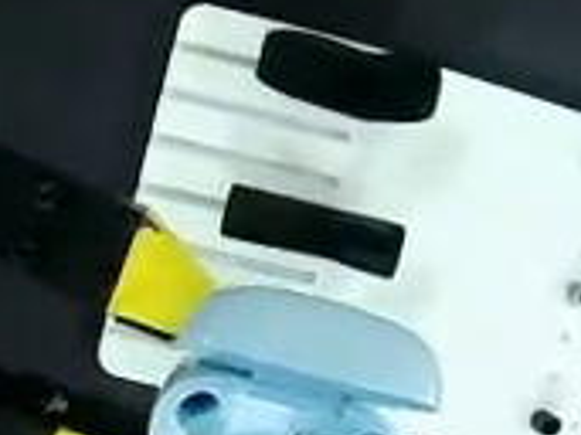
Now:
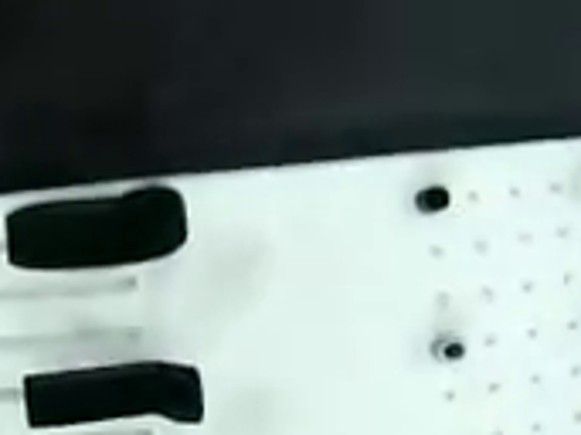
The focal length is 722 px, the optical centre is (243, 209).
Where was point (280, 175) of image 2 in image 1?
[499, 93]
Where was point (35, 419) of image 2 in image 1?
[225, 228]
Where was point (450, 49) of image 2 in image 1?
out of view
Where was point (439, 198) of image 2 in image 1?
out of view
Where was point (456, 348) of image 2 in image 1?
out of view
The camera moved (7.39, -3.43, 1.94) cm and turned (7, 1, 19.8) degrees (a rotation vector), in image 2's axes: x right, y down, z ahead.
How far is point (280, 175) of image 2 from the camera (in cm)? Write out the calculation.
In image 1: (499, 93)
Lens distortion: too large to triangulate
Estimated depth ≈ 28.5 cm
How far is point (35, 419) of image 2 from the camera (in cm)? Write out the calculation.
In image 1: (225, 228)
Lens distortion: too large to triangulate
Estimated depth ≈ 24.8 cm
